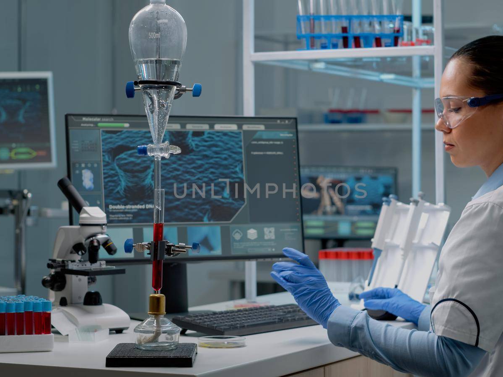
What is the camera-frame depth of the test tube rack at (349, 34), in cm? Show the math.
Edge pixels: (296, 32), (402, 32)
Actual span across the view ≈ 33.1 cm
Apparent span = 402 - 296 = 106 px
Focal length ≈ 740 px
Distance = focal length · actual span / apparent span = 740 · 33.1 / 106 = 231.1 cm
